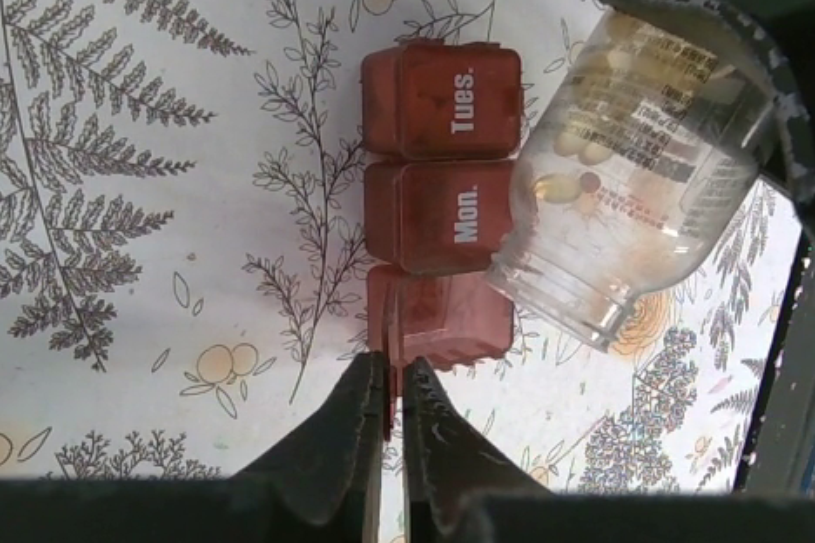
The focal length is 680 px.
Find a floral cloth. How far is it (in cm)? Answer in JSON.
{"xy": [105, 261], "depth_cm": 15.6}
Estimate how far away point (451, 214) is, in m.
0.170
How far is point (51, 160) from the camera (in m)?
0.146
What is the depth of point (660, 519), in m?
0.034
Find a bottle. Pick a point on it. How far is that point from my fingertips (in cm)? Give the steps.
Where the fingertips would meet: at (390, 373), depth ≈ 14.9 cm
Bottle: at (634, 173), depth ≈ 14.1 cm
Forward = object depth − fingertip depth = 14.1 − 14.9 = -0.8 cm
Right of the fingertips ≈ 5.1 cm
Down from the fingertips ≈ -4.3 cm
Total distance = √(forward² + right² + down²) = √((-0.8)² + 5.1² + (-4.3)²) = 6.7 cm
